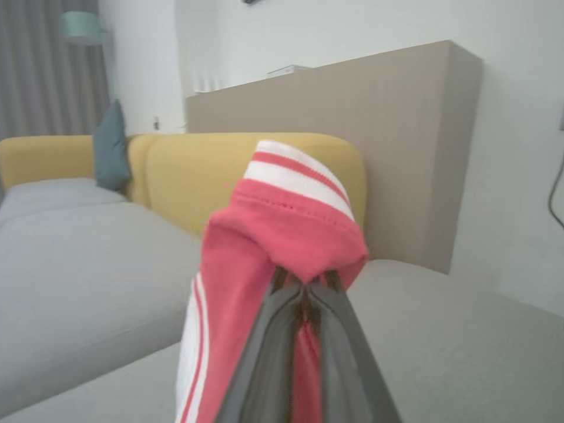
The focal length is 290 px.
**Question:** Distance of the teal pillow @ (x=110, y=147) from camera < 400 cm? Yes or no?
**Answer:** yes

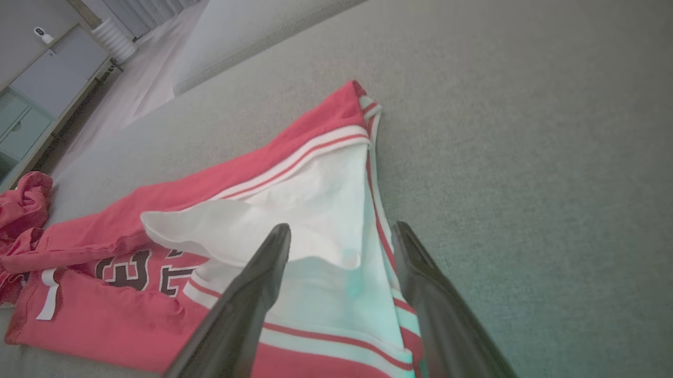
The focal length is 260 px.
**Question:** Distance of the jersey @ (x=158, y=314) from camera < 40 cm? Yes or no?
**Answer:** yes

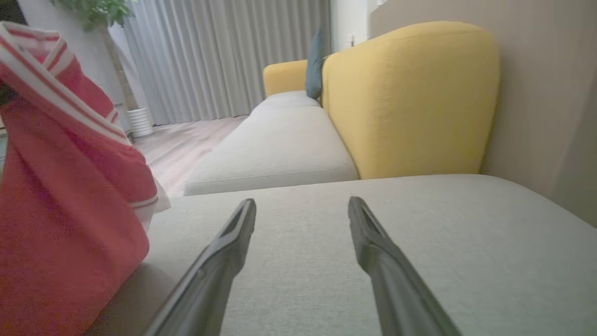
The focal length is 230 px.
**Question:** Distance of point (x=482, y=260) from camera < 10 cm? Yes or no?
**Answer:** no

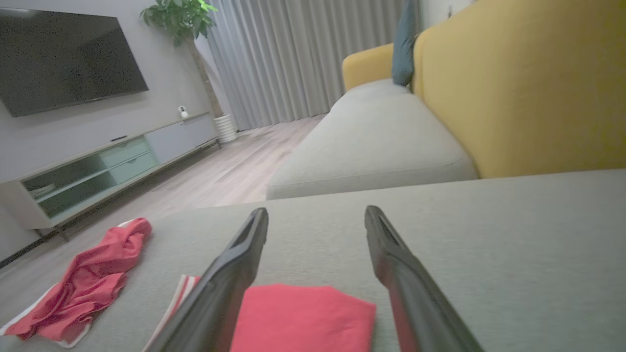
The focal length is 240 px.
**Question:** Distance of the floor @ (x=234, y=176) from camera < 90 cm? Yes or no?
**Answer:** no

